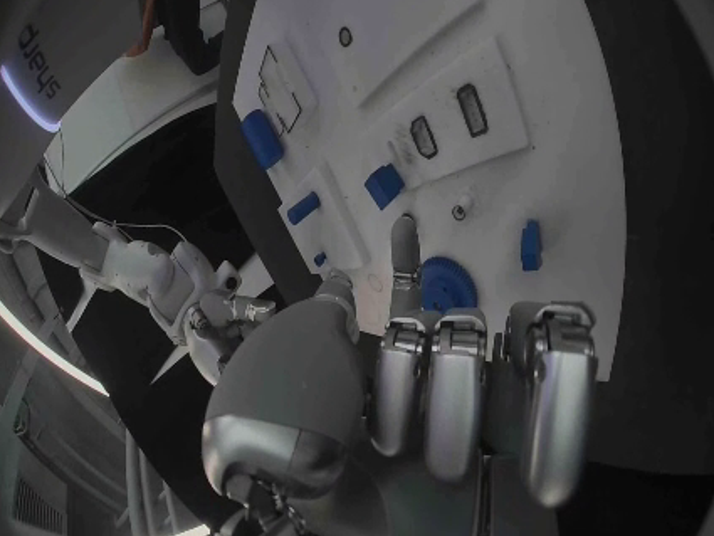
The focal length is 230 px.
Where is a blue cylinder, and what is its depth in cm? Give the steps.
Pixel: (257, 131)
Endpoints: (250, 114), (275, 164)
Size in pixels = sqrt((275 - 250)**2 + (164 - 114)**2) = 56 px
True size ~ 6.0 cm
Depth = focal length * true size / size in pixels = 230 * 6.0 / 56 = 24.6 cm
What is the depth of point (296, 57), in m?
0.168
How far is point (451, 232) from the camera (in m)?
0.166
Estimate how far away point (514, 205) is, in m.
0.118
